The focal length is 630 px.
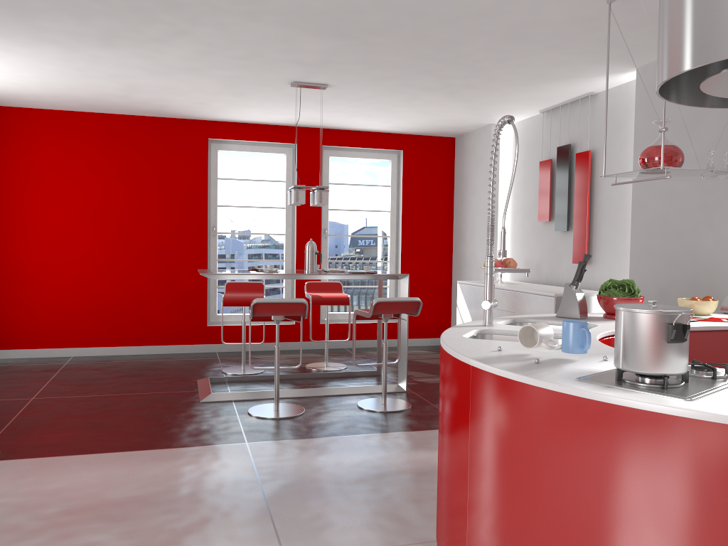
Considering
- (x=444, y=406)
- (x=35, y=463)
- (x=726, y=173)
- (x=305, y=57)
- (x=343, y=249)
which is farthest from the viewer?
(x=343, y=249)

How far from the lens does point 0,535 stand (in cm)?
263

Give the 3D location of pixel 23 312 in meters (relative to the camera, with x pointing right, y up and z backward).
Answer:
(-3.56, -0.41, -6.59)

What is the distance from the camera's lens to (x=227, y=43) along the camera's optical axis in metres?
4.30

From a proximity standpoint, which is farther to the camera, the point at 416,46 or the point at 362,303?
the point at 362,303

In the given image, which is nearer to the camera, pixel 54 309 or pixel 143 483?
pixel 143 483

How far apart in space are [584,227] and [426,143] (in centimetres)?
275

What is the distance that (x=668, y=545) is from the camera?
4.72ft

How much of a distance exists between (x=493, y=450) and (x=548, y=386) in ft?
1.05

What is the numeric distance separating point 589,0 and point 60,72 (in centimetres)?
407

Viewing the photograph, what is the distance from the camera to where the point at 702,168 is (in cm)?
413

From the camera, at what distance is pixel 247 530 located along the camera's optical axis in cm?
271

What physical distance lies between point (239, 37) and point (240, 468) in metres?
2.73

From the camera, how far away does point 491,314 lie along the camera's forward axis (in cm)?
283

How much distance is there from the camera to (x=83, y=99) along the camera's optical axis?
20.0 feet

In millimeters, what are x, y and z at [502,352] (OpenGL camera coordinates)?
(467, -268, -2130)

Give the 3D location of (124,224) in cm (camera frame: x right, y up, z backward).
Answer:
(-259, 53, -683)

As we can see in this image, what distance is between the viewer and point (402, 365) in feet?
17.6

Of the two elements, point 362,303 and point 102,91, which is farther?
point 362,303

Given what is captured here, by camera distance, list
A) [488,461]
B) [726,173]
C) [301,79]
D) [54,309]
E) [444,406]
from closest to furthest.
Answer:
[488,461] → [444,406] → [726,173] → [301,79] → [54,309]

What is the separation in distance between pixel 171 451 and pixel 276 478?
777 mm

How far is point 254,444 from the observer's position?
3.87 m

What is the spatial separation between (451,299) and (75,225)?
442 cm
